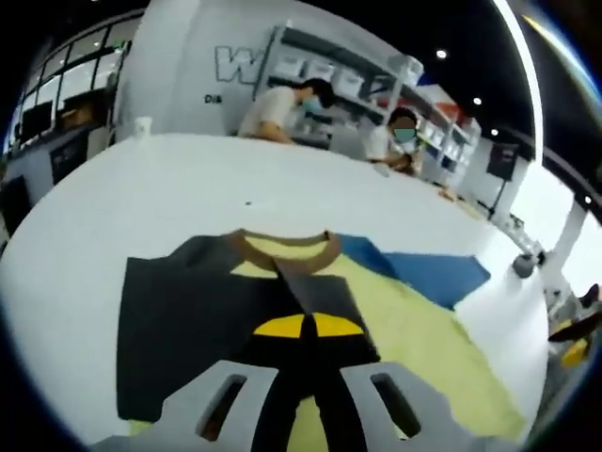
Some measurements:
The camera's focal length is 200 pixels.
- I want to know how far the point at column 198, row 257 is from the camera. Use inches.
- Around 6.9 in.
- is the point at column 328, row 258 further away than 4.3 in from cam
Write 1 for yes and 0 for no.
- 1
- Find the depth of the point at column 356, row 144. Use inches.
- Around 72.9 in.
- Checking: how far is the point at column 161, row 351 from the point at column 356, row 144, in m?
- Around 2.073 m.
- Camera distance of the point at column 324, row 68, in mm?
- Around 1568 mm.
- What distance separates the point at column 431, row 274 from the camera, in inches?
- Around 10.7 in.
